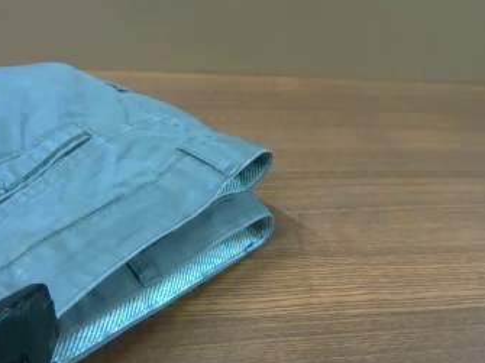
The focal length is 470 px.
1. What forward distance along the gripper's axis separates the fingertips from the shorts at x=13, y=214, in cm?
Still 15.3 centimeters.
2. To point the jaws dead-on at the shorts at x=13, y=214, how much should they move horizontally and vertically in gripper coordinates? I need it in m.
Move 0.158 meters left and 0.084 meters down.
